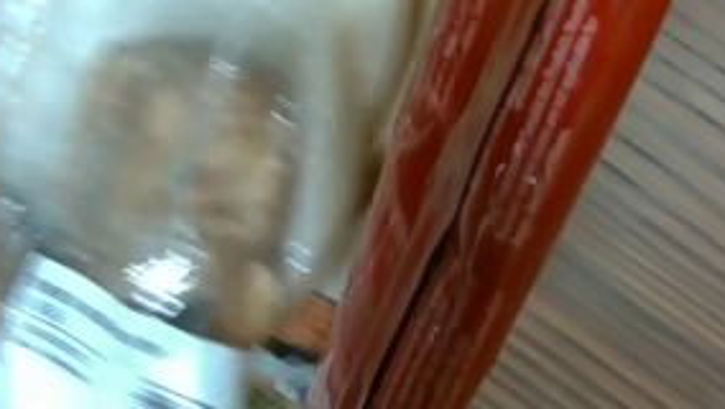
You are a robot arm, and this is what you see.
The spot at (x=282, y=290) sits 15.6 centimetres from the camera.
The range from the camera to the spot at (x=287, y=16) is 15.0 centimetres.
Relative to the camera, the spot at (x=246, y=144) sits at a depth of 15.4 centimetres.
The spot at (x=302, y=60) is at a depth of 15.1 centimetres.
The camera depth at the spot at (x=631, y=290) is 16.2 centimetres.
The distance from the camera to the spot at (x=134, y=382) is 15.7 centimetres.
